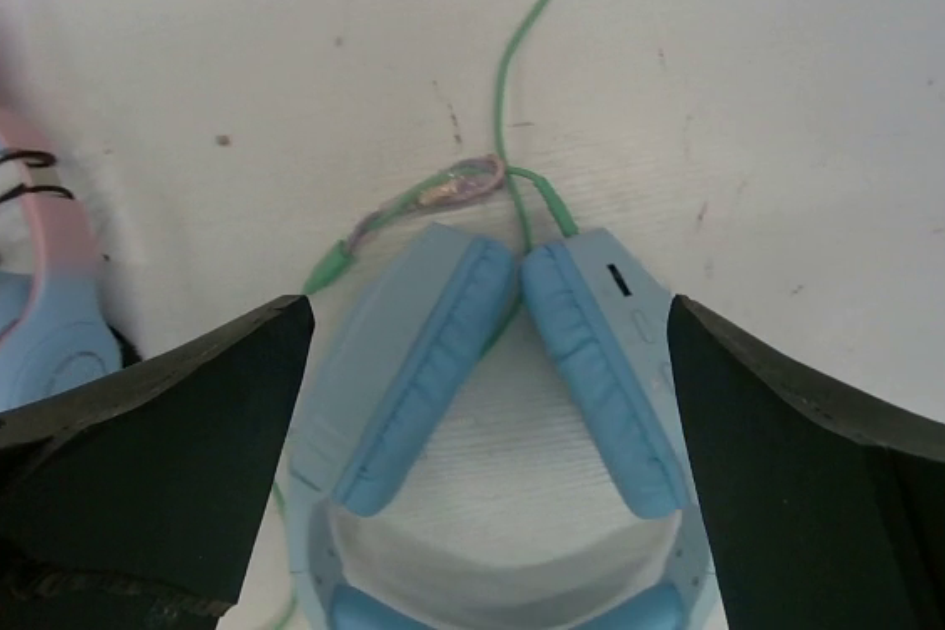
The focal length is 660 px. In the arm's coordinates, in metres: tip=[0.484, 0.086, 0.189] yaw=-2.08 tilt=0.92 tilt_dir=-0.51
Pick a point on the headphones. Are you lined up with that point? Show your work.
Headphones: pixel (599, 379)
Going straight down, the gripper lands at: (499, 287)
Offset right in the image: about 0.038 m
Offset up in the image: about -0.034 m
Image right, in the arm's axes = (cos(yaw), sin(yaw)) = (cos(-2.08), sin(-2.08)) = (-0.487, -0.873)
Image up, in the arm's axes = (-sin(yaw), cos(yaw)) = (0.873, -0.487)
Move = offset right * image right + offset up * image up = 0.038 * (-0.487, -0.873) + (-0.034) * (0.873, -0.487) = (-0.048, -0.017) m
Target = tip + move = (0.484, 0.086) + (-0.048, -0.017) = (0.436, 0.069) m
Distance to move = sqrt((-0.048)^2 + (-0.017)^2) = 0.051 m
Lined up (within 0.02 m)? 0.051 >= 0.02, so no
